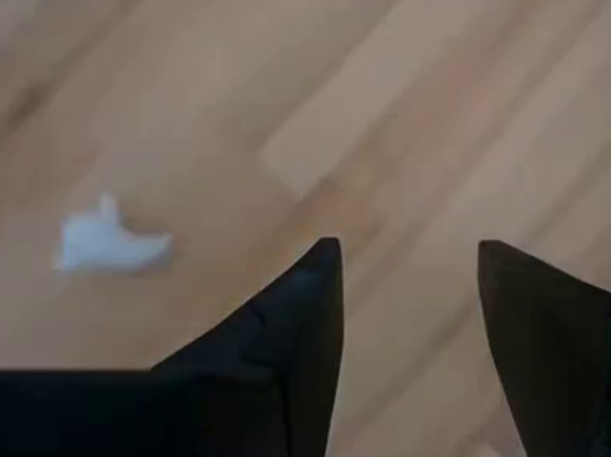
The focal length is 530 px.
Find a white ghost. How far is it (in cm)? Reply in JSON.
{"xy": [102, 247], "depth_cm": 16.2}
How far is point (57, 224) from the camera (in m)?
0.171
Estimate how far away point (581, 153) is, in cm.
18.4
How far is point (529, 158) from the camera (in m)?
0.182
